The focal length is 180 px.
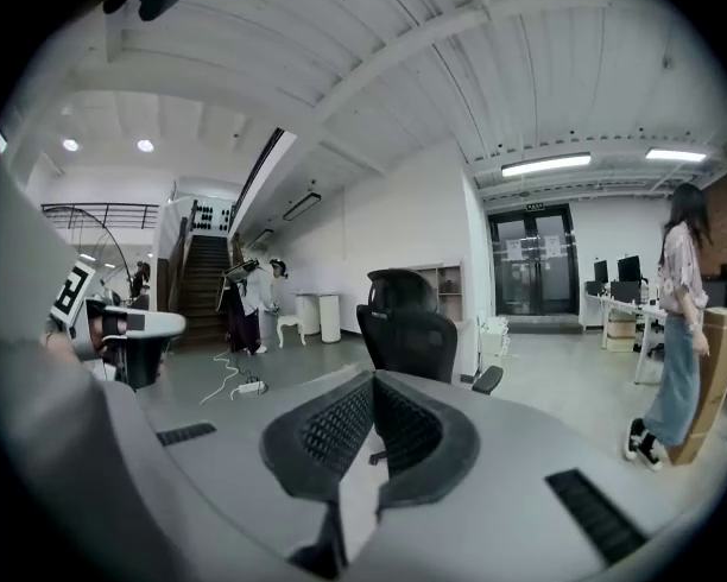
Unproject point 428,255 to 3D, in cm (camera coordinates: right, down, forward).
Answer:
(73.0, -39.5, 192.7)

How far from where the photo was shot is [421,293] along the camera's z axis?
22.70 inches

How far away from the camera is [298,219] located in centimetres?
405.2

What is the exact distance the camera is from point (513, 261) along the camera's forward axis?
3.11 metres

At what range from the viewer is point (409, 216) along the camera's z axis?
81.21 inches

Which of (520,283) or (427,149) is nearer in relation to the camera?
(427,149)

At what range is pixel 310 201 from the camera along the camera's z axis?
103.41 inches

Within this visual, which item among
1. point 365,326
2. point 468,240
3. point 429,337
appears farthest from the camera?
point 468,240

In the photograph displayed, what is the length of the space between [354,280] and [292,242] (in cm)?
243.4

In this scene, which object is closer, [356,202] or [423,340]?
[423,340]

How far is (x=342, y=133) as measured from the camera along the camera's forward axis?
5.277ft

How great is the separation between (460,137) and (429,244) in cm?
142.3

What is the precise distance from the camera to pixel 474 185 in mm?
2241

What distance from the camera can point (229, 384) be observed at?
1352 mm

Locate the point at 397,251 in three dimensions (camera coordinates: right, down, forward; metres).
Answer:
(0.428, -0.504, 2.210)

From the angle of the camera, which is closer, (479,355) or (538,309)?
(479,355)

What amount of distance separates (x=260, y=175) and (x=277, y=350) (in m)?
2.63

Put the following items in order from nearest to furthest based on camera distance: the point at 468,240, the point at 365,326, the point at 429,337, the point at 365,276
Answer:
the point at 429,337 < the point at 365,326 < the point at 468,240 < the point at 365,276

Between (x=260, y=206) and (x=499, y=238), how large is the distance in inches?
193.26

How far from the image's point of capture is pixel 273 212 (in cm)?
357.4

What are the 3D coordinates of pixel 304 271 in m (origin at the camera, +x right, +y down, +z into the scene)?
(-1.296, -0.425, 3.849)

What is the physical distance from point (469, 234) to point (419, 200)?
750 mm

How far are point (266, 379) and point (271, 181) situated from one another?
97.28 inches
